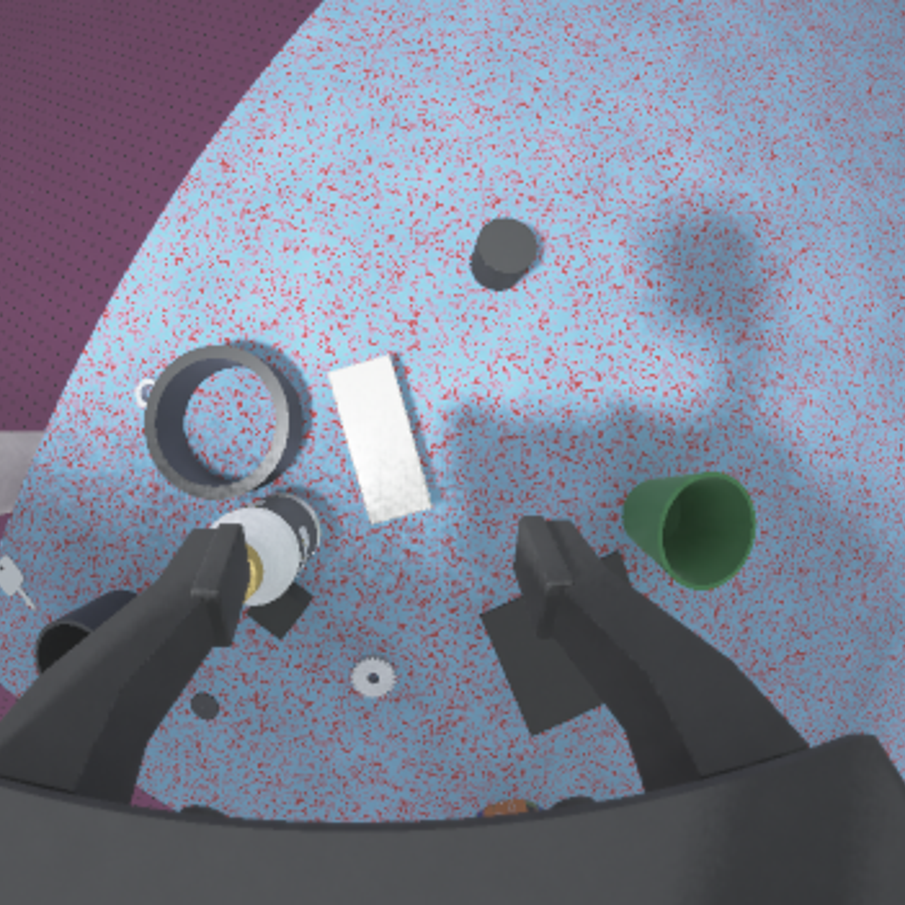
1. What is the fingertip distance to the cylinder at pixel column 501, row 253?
Something like 0.258 m.
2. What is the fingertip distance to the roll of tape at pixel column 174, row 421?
Something like 0.281 m.
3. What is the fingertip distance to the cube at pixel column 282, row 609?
Something like 0.254 m.
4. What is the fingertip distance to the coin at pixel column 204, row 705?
Something like 0.339 m.
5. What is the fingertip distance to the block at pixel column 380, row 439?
Something like 0.229 m.
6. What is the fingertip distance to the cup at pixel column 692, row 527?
Something like 0.311 m.
